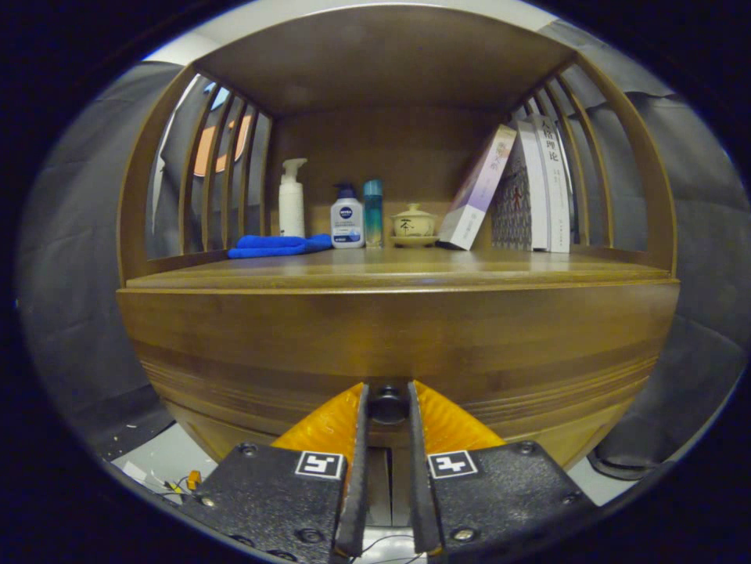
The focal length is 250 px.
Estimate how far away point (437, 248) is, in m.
0.376
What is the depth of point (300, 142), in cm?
43.0
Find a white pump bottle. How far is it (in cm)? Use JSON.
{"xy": [292, 204], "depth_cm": 39.9}
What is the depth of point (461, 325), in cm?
13.3
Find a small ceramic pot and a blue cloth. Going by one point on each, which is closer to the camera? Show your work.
Small ceramic pot: pixel (414, 222), depth ≈ 39.3 cm
Blue cloth: pixel (254, 245), depth ≈ 34.2 cm
Comparison: 34.2 < 39.3
Closer: blue cloth
